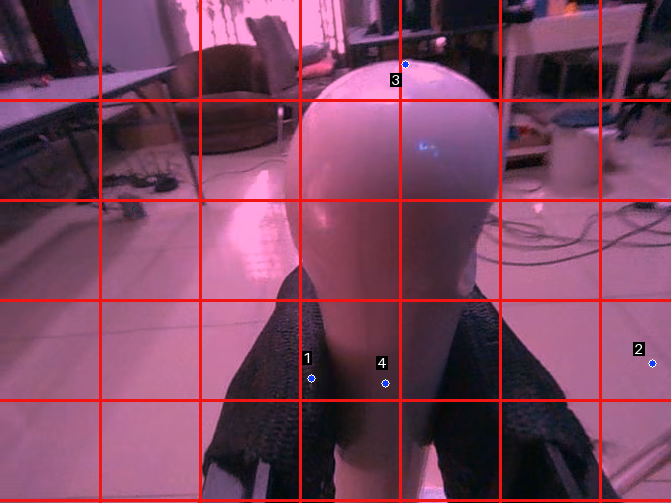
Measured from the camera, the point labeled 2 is 0.95 m away.
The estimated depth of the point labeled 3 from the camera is 0.07 m.
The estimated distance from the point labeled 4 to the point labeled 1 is 0.01 m.
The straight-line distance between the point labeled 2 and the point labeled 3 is 1.15 m.
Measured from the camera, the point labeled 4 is 0.06 m away.
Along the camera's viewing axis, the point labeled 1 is 0.06 m out.
